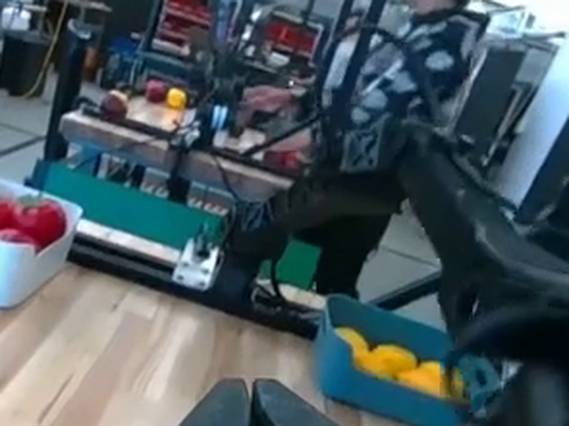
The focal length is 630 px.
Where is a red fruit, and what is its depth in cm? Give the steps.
Pixel: (41, 220)
Edge pixels: (19, 203), (63, 234)
Size in the image = √((63 - 19)² + (234 - 203)²) = 54 px
Actual size ≈ 6.5 cm
Depth = focal length × actual size / size in the image = 630 × 6.5 / 54 = 75.8 cm
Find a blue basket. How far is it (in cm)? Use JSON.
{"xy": [357, 390], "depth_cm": 69.7}
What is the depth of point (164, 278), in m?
0.856
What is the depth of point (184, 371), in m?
0.683
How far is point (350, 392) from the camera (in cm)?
70.0
